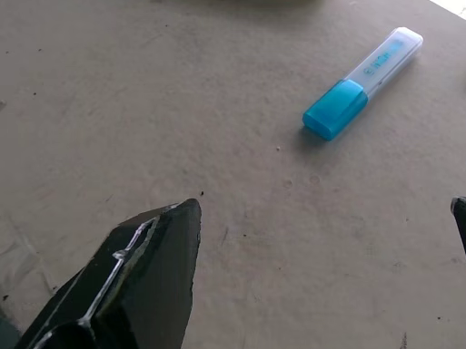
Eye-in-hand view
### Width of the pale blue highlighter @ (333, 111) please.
About 21 mm.

